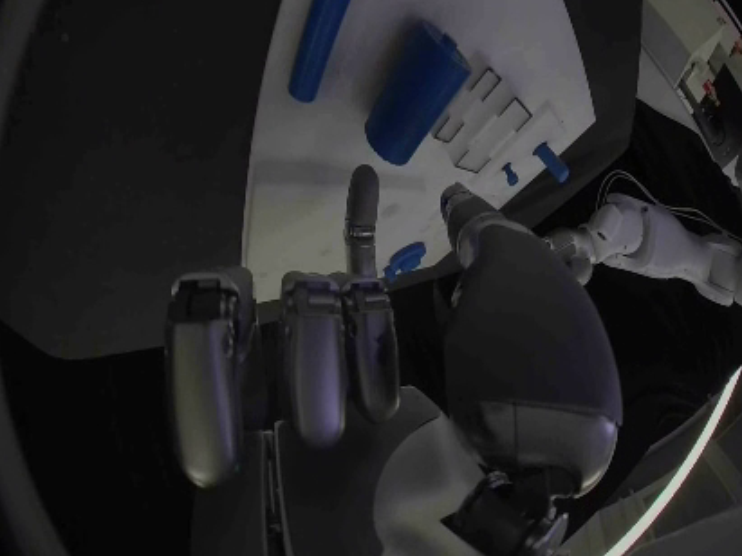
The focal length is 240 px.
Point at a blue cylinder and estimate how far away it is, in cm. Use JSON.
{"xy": [430, 69], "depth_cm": 9.7}
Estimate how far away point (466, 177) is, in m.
0.257
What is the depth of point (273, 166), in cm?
13.8
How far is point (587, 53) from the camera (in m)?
0.154
